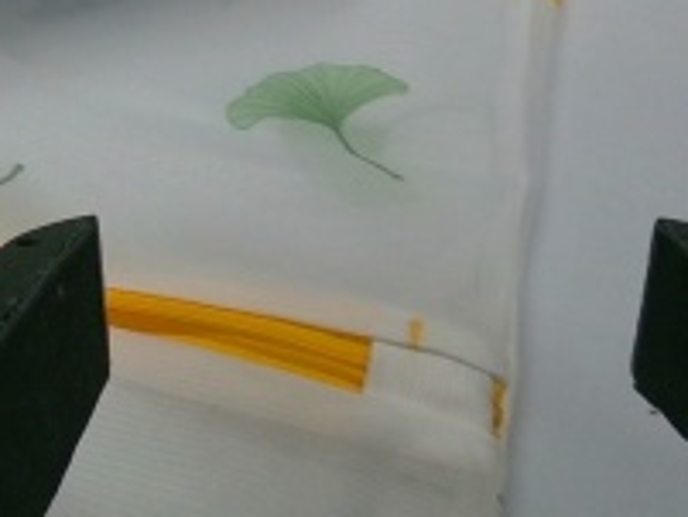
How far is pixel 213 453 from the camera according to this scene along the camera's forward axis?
0.139 metres

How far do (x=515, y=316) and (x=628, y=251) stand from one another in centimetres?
4.4

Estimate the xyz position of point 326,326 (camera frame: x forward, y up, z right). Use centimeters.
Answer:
(16.2, -1.5, -0.4)

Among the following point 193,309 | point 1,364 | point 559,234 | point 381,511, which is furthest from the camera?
point 559,234

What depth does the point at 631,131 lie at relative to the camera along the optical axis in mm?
233

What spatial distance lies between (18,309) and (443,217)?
134 mm

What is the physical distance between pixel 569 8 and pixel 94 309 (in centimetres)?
24.9

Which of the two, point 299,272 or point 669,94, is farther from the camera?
point 669,94

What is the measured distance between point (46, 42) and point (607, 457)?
195mm

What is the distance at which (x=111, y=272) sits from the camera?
16.6 cm

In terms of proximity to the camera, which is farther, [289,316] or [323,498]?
[289,316]

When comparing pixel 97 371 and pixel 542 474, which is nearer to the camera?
pixel 97 371

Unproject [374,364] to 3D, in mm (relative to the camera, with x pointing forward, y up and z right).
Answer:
(156, -22, 6)

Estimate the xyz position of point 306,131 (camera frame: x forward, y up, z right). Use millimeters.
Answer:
(210, 36, -11)

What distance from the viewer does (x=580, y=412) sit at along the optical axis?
158 millimetres

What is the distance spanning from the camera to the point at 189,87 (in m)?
0.218

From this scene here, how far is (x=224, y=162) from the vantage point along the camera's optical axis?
0.196 metres

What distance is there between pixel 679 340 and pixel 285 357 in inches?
3.27

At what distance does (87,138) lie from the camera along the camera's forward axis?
0.196 metres

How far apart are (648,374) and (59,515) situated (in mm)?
97

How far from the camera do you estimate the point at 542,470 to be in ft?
0.482

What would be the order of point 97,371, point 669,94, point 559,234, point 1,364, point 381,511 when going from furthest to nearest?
point 669,94, point 559,234, point 381,511, point 97,371, point 1,364

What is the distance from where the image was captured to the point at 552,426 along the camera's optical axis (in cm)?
15.4
